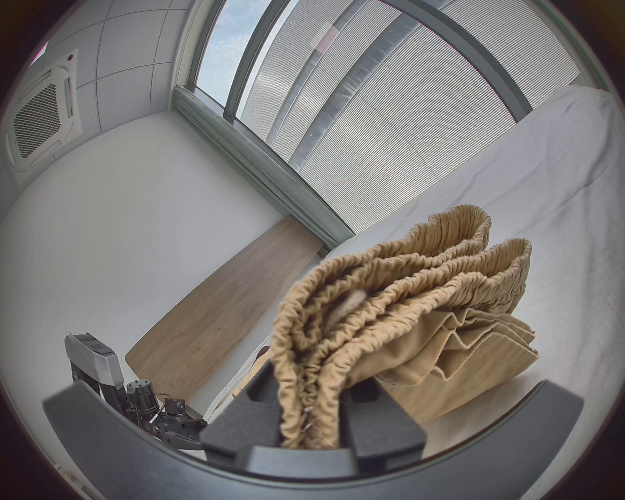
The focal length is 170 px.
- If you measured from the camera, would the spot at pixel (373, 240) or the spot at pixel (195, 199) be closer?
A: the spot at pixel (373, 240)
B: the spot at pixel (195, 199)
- A
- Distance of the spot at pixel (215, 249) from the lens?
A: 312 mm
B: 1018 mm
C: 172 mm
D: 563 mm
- B
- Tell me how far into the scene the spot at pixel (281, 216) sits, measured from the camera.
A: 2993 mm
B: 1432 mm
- B
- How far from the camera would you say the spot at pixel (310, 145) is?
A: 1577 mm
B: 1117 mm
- B
